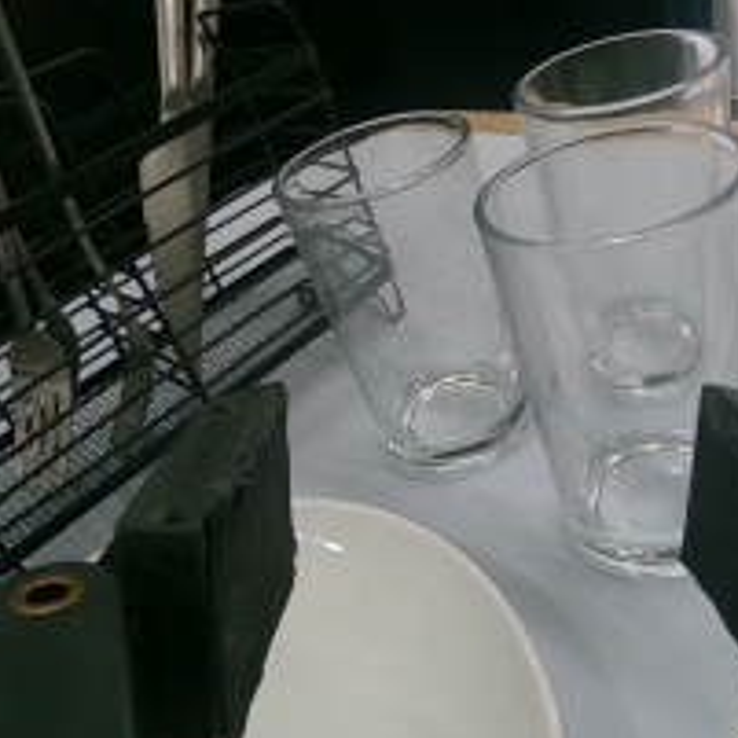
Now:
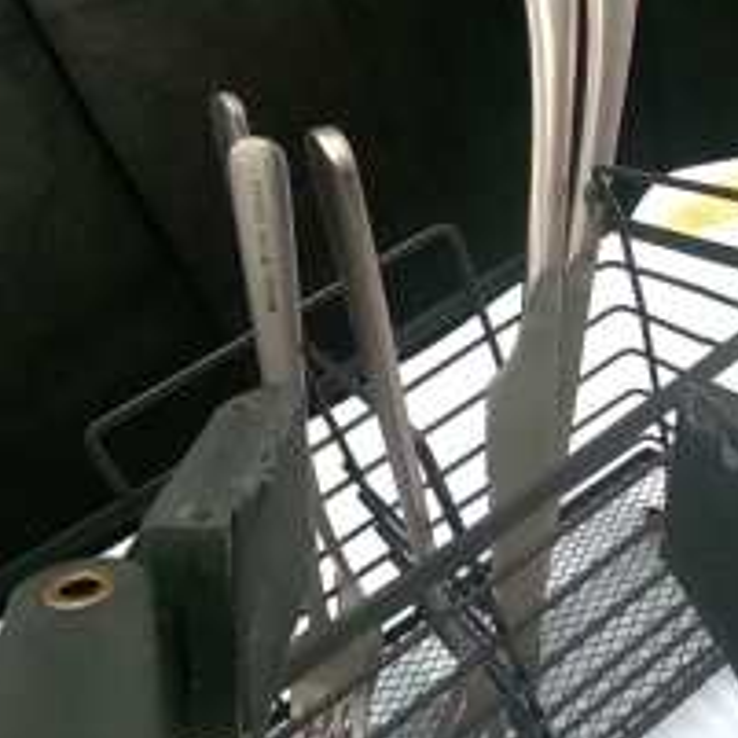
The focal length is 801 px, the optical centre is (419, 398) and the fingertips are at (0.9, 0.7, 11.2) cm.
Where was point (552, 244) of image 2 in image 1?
[178, 71]
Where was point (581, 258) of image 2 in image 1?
[202, 82]
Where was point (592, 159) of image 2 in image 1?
[201, 8]
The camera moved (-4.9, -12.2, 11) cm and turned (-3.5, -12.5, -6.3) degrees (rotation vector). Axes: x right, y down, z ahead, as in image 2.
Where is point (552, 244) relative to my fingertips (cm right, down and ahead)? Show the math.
Same point in image 1: (178, 71)
Lens distortion: small
Without the rotation = (178, 71) rotated by (3.5, 12.5, 6.3) degrees = (394, 10)
Disparity in y = 10 - 244 = -234 px
Pixels from centre = 10 - 398 = -388 px
Depth = (focal length * move down - pixels from centre * move ahead) / disparity = (801 * (-12.2) - (-388) * 11) / (-234) = (-9772.2 - (-4268)) / (-234) = -5504.2 / (-234) = 23.5 cm
Right of the camera = (x - centre x) * depth / focal length = (552 - 419) * 23.5 / 801 = 3.9 cm
Down from the camera = (y - centre y) * depth / focal length = (244 - 398) * 23.5 / 801 = -4.5 cm
Offset = (right, down, depth) - fingertips = (3.9, -4.5, 23.5) - (0.9, 0.7, 11.2) = (3.0, -5.2, 12.3) cm
Between the fingers? no
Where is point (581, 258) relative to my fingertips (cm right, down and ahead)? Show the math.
Same point in image 1: (202, 82)
Lens distortion: small
Without the rotation = (202, 82) rotated by (3.5, 12.5, 6.3) degrees = (416, 22)
Disparity in y = 22 - 258 = -236 px
Pixels from centre = 22 - 398 = -376 px
Depth = (focal length * move down - pixels from centre * move ahead) / disparity = (801 * (-12.2) - (-376) * 11) / (-236) = (-9772.2 - (-4136)) / (-236) = -5636.2 / (-236) = 23.9 cm
Right of the camera = (x - centre x) * depth / focal length = (581 - 419) * 23.9 / 801 = 4.8 cm
Down from the camera = (y - centre y) * depth / focal length = (258 - 398) * 23.9 / 801 = -4.2 cm
Offset = (right, down, depth) - fingertips = (4.8, -4.2, 23.9) - (0.9, 0.7, 11.2) = (3.9, -4.9, 12.7) cm
Between the fingers? no
